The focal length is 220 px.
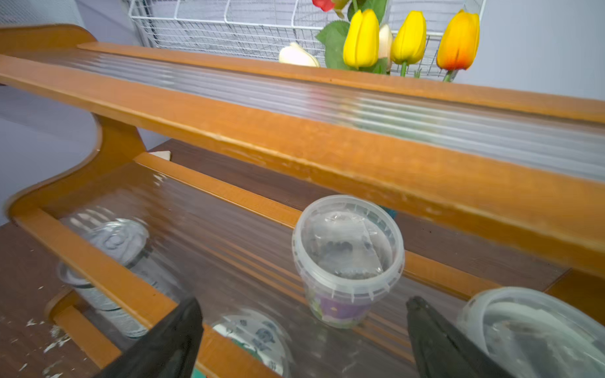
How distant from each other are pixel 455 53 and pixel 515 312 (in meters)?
0.20

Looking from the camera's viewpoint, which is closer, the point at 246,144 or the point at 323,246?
the point at 246,144

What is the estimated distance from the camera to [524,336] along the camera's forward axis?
10.4cm

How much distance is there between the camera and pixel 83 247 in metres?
0.20

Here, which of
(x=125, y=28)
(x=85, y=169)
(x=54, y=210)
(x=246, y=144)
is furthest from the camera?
(x=125, y=28)

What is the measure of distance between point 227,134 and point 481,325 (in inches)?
5.33

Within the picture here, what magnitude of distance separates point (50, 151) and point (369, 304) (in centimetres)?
74.2

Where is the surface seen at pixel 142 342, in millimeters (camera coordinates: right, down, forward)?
(-49, 44, 68)

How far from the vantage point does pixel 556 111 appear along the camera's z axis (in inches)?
4.02

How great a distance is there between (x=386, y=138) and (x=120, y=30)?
30.92 inches

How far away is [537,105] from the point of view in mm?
106

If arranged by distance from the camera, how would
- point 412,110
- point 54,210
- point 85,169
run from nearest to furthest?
point 412,110, point 54,210, point 85,169

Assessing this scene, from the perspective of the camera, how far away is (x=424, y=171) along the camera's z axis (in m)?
0.06

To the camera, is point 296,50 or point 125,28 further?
point 125,28

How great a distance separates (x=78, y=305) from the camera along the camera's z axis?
29.7 cm

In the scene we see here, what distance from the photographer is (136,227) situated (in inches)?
9.11

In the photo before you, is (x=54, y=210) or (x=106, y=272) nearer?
(x=106, y=272)

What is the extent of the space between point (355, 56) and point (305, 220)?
15.7 centimetres

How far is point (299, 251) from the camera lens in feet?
0.42

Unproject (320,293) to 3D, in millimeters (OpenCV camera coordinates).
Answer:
(10, 53, 120)

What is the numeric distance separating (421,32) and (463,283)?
8.69 inches

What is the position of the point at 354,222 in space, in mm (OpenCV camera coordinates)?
(34, 21, 146)

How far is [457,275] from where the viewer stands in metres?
0.18
